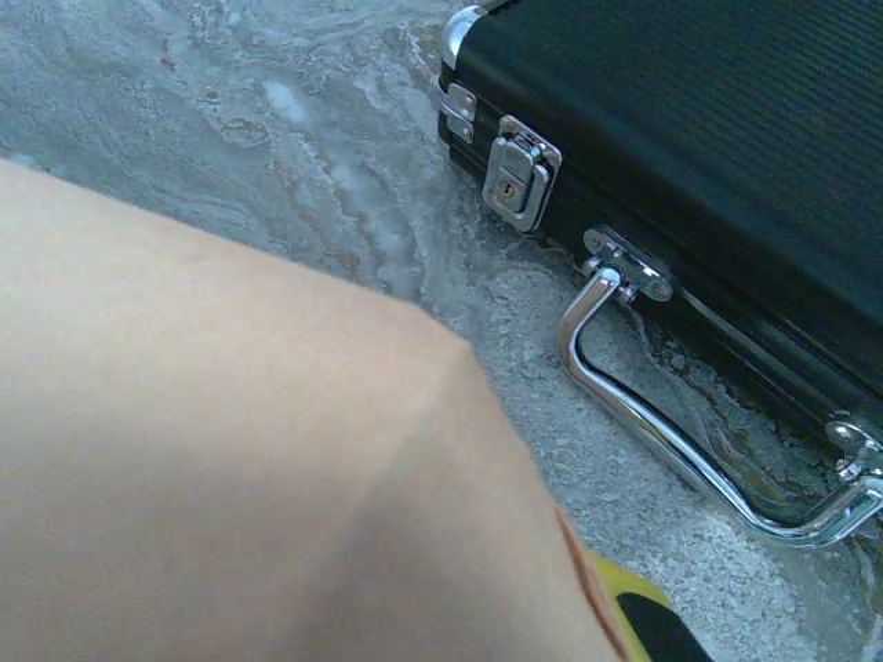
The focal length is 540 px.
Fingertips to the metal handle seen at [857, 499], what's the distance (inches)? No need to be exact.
Around 5 inches, I'd say.
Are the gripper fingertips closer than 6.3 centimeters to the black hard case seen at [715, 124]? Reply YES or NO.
NO
